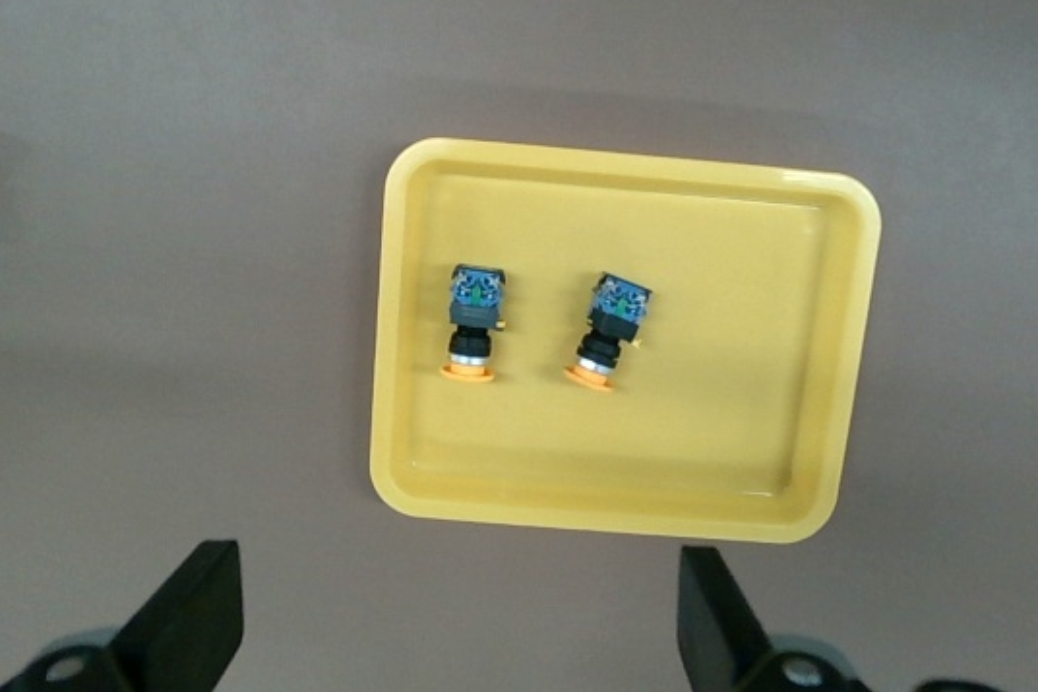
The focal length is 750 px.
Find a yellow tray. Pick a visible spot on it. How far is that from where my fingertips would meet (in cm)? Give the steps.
Where the fingertips would meet: at (468, 564), depth ≈ 16.4 cm
Yellow tray: at (744, 386), depth ≈ 54.7 cm
Ahead = object depth - fingertip depth = 54.7 - 16.4 = 38.3 cm
Right of the fingertips ≈ 17.6 cm
Down from the fingertips ≈ 1.0 cm
Straight-line distance = √(ahead² + right² + down²) = √(38.3² + 17.6² + 1.0²) = 42.2 cm
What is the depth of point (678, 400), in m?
0.549
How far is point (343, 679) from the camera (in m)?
0.582
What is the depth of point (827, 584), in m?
0.571
